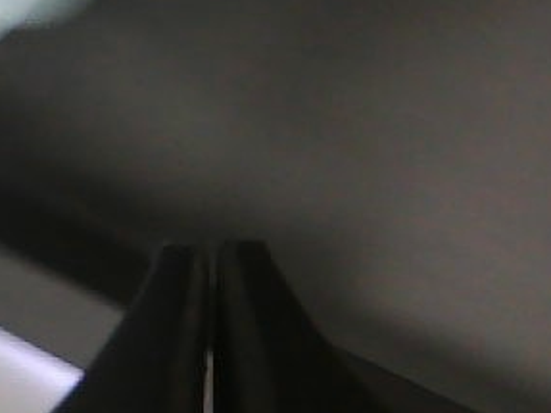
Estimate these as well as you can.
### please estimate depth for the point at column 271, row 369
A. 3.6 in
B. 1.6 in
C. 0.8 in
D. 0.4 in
A

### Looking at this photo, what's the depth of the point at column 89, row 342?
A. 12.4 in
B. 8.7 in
A

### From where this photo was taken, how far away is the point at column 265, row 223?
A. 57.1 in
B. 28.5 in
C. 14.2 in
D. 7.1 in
C

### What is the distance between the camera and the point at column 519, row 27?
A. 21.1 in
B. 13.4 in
B

